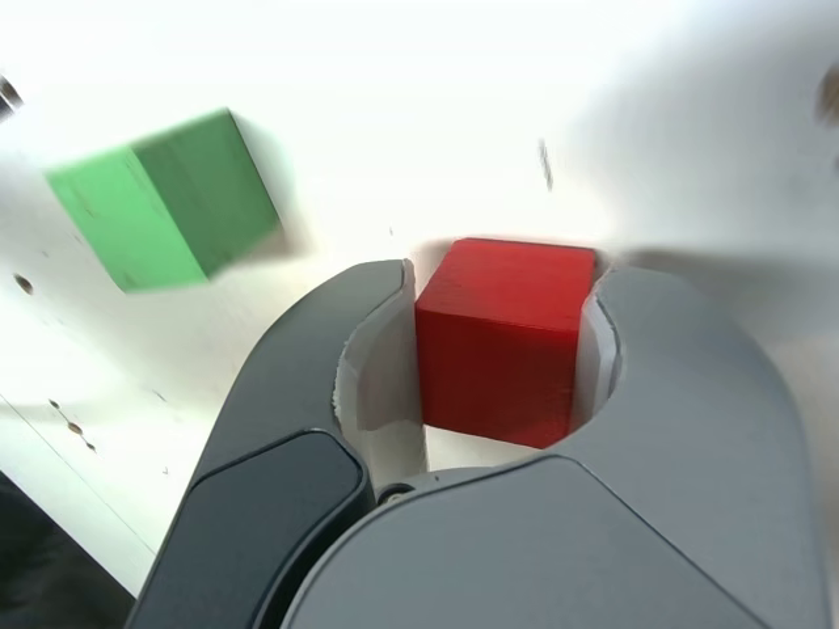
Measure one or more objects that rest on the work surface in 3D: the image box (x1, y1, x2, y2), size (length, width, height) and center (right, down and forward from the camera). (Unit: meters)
green cube: [47, 110, 279, 291], [0.039, 0.035, 0.043], [-0.074, -0.036, 0.156] m

